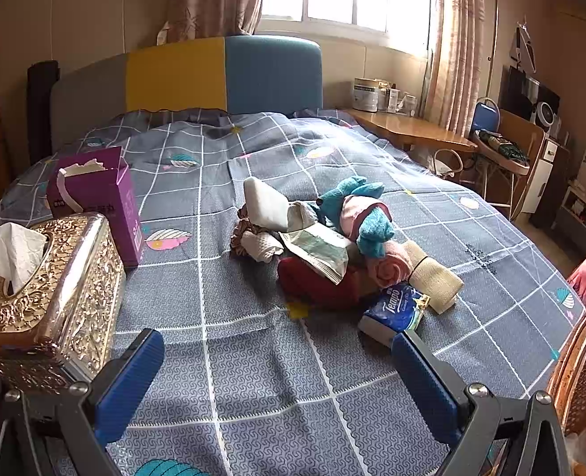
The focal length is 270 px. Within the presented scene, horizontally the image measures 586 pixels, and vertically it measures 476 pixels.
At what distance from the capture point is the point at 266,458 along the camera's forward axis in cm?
15.2

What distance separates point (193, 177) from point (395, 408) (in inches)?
20.90

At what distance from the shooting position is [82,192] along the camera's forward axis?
0.232 meters

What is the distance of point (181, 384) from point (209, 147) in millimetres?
634

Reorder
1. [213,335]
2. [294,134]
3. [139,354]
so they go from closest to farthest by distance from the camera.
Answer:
1. [139,354]
2. [213,335]
3. [294,134]

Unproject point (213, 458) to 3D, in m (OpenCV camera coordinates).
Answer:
(-0.057, 0.162, 0.146)

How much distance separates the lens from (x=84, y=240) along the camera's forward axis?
0.190m

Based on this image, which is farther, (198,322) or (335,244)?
(335,244)

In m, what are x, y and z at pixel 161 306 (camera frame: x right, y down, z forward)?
(-0.142, 0.074, 0.265)

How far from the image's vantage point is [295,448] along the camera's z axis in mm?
161

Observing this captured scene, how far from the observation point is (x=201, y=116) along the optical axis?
2.801 ft

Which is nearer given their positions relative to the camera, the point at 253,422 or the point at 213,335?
the point at 253,422

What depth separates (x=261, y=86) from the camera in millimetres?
900

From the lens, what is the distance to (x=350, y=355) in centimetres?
23.8

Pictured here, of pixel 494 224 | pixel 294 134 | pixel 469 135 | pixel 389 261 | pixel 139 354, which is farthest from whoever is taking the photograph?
pixel 469 135

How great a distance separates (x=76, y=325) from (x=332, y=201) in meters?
0.310

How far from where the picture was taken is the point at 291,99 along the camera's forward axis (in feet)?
3.131

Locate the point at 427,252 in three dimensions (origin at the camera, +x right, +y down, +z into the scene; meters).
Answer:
(0.207, 0.020, 0.382)

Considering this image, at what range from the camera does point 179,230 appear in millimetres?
381

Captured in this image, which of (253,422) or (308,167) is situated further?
(308,167)

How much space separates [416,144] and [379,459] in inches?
39.70

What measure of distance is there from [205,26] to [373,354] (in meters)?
1.259

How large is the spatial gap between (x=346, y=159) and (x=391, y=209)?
0.570 feet
